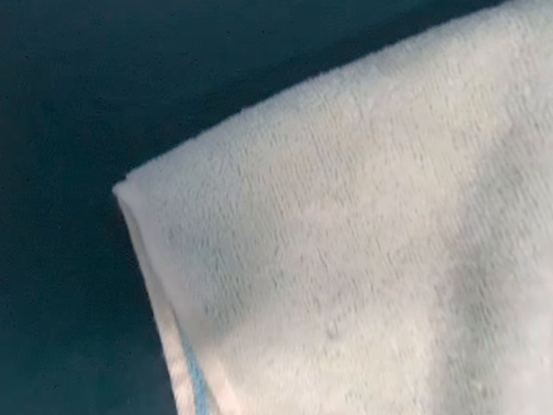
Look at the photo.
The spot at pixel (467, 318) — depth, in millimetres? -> Somewhere near 175 mm.
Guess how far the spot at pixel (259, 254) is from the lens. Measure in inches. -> The spot at pixel (259, 254) sits about 6.6 in away.
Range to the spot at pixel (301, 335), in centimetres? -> 17.0 cm or so.
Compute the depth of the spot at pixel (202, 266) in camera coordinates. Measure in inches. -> It's about 6.5 in away.
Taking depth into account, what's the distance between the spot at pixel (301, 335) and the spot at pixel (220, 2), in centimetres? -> Around 10.1 cm.
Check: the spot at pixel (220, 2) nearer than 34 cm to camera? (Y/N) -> Y
